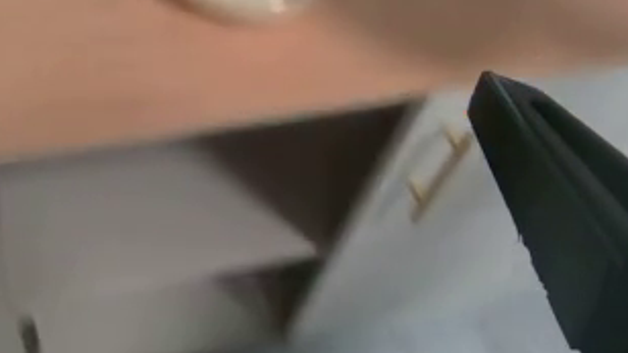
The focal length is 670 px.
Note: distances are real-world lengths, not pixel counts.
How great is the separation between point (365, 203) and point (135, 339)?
19.97 inches

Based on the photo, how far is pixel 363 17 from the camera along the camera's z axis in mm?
553

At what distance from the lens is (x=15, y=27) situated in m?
0.461

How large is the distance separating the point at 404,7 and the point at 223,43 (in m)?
0.165

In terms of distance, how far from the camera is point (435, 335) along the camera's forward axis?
1.320 metres

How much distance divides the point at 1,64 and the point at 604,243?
0.439 metres

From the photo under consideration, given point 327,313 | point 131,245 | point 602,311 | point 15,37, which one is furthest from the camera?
point 327,313

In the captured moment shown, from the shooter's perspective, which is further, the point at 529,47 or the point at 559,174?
the point at 529,47

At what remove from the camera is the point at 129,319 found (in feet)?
3.396

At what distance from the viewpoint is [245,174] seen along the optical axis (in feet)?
2.889

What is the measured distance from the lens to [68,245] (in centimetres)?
75.7

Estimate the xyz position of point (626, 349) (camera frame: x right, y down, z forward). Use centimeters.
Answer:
(3.9, 2.2, 9.6)

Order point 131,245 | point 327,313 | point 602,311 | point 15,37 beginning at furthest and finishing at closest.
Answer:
point 327,313, point 131,245, point 15,37, point 602,311

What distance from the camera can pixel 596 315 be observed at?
0.102m

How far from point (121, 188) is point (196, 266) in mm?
135

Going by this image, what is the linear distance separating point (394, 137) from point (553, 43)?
6.00 inches

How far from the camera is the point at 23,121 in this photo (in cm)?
42.3

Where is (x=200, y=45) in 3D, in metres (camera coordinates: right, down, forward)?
(-0.086, -0.099, 0.494)

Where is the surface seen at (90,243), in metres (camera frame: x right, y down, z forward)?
(-0.265, 0.081, 0.768)

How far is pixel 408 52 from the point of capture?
54.6 cm

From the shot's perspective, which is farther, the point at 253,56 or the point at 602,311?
the point at 253,56

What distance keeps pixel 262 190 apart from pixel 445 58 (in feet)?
1.263

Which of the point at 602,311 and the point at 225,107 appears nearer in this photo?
the point at 602,311
